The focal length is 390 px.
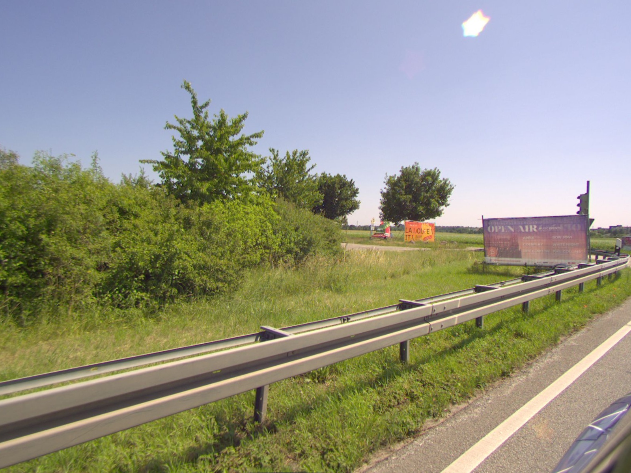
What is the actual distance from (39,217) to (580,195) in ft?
75.1

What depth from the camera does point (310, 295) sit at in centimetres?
958

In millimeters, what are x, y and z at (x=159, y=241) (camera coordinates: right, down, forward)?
(-3198, 103, 7789)

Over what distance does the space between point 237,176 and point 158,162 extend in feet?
9.03

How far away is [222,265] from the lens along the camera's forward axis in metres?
8.11

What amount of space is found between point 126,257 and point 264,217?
7238mm

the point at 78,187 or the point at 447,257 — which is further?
the point at 447,257

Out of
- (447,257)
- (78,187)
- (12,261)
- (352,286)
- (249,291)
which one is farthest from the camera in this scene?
(447,257)

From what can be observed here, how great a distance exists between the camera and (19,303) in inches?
250

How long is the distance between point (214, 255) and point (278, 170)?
45.1 feet

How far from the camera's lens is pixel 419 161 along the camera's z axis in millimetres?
59186

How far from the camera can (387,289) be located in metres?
11.1

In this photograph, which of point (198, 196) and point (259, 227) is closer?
point (198, 196)

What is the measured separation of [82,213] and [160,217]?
1936 mm

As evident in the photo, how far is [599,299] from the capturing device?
8.94 meters

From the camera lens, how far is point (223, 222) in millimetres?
9299

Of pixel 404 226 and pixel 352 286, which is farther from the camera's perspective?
pixel 404 226

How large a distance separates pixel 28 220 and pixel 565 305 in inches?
394

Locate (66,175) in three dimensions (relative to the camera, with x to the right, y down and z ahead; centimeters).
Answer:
(-473, -111, 710)

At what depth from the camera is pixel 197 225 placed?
9.53 m

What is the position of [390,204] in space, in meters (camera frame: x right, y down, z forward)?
(10.96, -4.51, 58.42)

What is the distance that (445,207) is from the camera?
56.9 m

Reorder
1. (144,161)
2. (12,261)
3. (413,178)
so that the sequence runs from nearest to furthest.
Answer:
(12,261) < (144,161) < (413,178)
